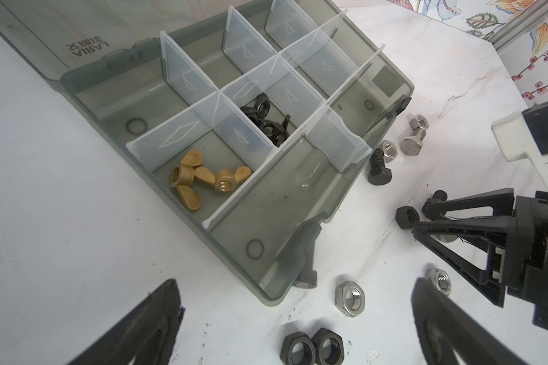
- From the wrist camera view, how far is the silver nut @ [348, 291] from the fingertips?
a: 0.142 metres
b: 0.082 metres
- a
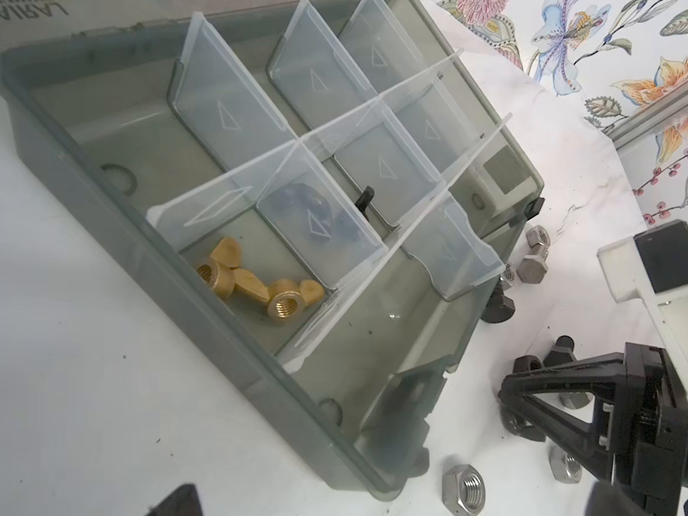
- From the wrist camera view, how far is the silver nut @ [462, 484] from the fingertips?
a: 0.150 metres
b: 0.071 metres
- a
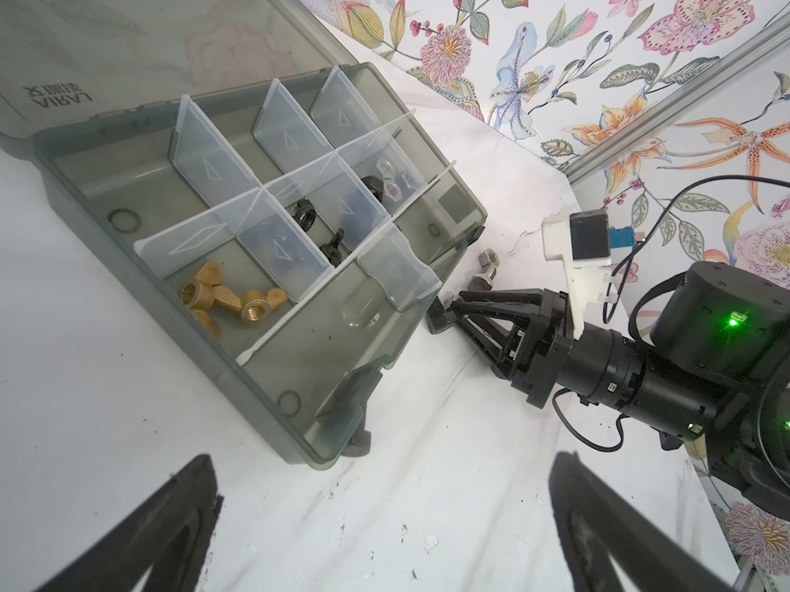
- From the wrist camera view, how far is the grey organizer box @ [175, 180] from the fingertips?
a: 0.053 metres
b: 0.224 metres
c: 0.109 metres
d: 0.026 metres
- b
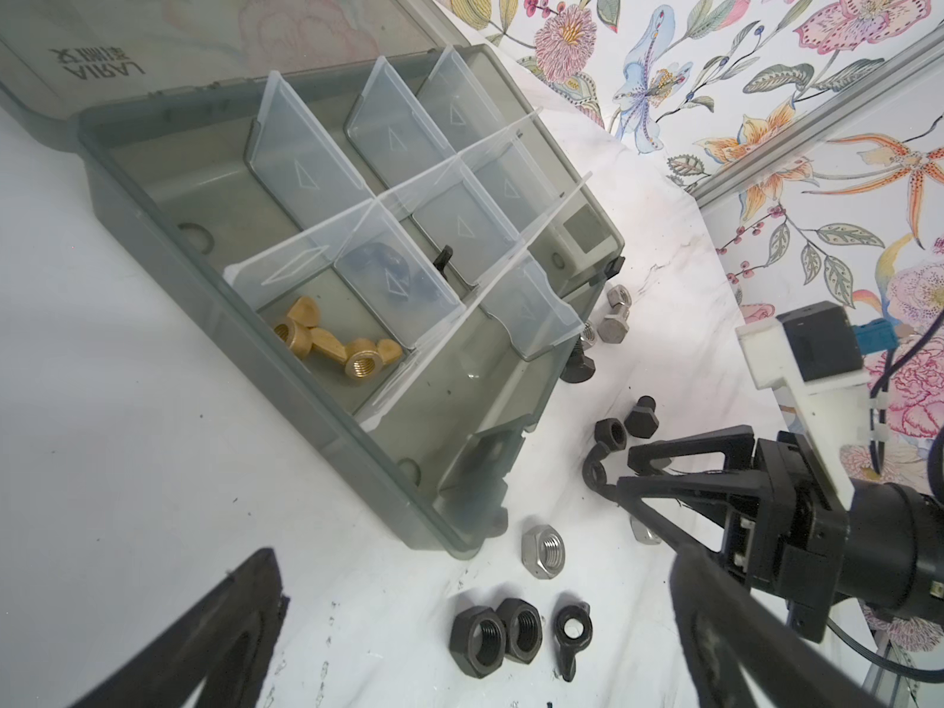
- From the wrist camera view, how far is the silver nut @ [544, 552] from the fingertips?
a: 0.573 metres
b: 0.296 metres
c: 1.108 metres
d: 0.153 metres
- d
